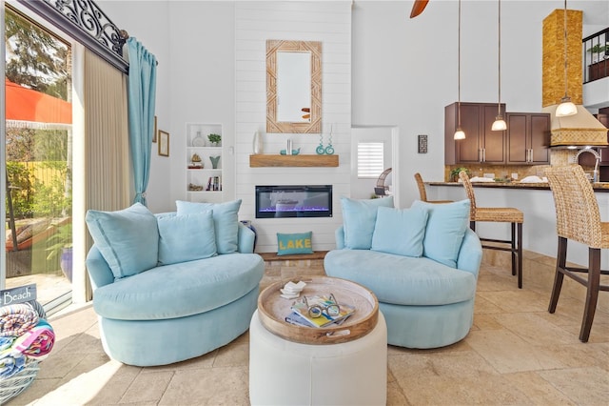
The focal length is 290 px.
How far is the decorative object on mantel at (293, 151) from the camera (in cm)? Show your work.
Edge pixels: (279, 153), (300, 151)
True span: about 31.3 cm
Apparent span = sqrt((300 - 279)^2 + (153 - 151)^2) = 21 px
Depth = focal length * true span / apparent span = 290 * 31.3 / 21 = 432.2 cm
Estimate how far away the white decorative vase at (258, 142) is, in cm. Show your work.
Edge pixels: (258, 130), (258, 154)
True span: about 34.0 cm
Apparent span = 154 - 130 = 24 px
Depth = focal length * true span / apparent span = 290 * 34.0 / 24 = 410.8 cm
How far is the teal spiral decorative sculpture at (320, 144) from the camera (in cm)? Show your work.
Edge pixels: (320, 133), (321, 155)
True span: about 31.6 cm
Apparent span = sqrt((321 - 320)^2 + (155 - 133)^2) = 22 px
Depth = focal length * true span / apparent span = 290 * 31.6 / 22 = 416.5 cm
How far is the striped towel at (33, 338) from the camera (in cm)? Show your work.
Edge pixels: (13, 352), (49, 323)
True span: about 24.5 cm
Apparent span = sqrt((49 - 13)^2 + (352 - 323)^2) = 46 px
Depth = focal length * true span / apparent span = 290 * 24.5 / 46 = 154.5 cm
